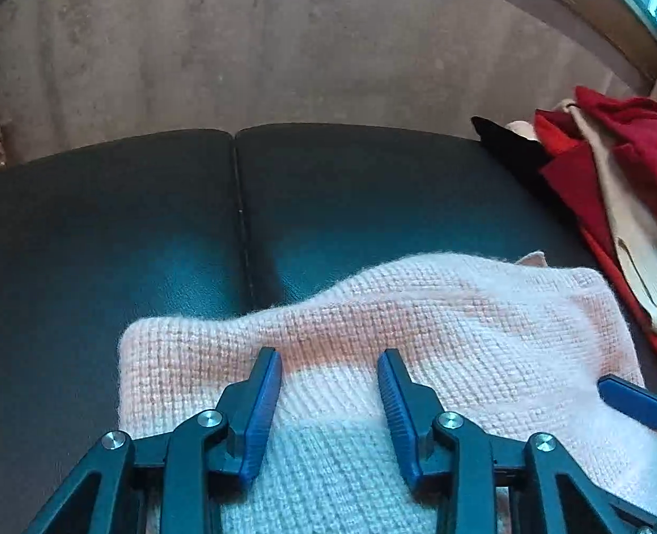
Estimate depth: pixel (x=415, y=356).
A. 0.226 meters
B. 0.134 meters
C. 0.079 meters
B
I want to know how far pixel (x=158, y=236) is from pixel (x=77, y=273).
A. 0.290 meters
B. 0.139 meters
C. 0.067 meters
C
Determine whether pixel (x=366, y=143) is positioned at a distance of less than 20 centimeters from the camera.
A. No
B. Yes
A
